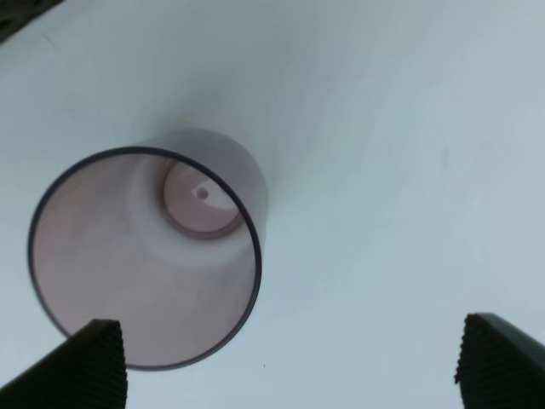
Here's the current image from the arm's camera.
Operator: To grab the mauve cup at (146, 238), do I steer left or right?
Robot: Left.
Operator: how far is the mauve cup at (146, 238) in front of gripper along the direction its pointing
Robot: 0.098 m.
